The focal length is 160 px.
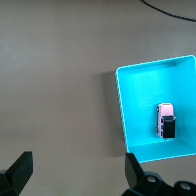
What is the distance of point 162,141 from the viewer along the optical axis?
596mm

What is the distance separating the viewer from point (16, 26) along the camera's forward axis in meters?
0.520

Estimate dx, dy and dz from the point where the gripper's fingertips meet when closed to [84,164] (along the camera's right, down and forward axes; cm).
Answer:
(-3.5, 19.4, 43.9)

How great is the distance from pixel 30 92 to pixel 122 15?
1.356 feet

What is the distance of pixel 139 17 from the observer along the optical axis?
0.544 m

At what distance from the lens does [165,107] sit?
545 mm

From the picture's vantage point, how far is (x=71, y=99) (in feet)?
1.848

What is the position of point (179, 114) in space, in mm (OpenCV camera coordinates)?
(289, 61, 574)

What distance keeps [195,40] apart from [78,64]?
0.417 meters

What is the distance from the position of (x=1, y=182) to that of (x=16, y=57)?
52.4cm

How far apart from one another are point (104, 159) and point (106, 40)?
1.430ft

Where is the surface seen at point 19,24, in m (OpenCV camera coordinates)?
(-0.265, -0.249, 0.520)

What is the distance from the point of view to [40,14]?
0.520 metres

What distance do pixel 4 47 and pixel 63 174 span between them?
51.5 cm

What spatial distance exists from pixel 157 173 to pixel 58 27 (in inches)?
25.55

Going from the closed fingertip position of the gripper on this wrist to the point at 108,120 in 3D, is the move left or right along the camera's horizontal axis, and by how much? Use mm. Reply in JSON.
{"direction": "right", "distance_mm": 58}

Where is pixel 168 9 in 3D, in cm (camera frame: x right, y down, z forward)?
(24.1, -30.3, 54.6)

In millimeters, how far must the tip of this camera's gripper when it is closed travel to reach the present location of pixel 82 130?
426

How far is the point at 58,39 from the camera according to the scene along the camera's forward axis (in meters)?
0.532

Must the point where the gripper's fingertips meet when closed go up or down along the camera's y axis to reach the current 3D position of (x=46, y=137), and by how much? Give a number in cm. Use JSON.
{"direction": "down", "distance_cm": 8.5}

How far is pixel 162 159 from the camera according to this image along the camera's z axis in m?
0.617

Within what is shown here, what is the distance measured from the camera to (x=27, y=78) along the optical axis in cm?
54.4
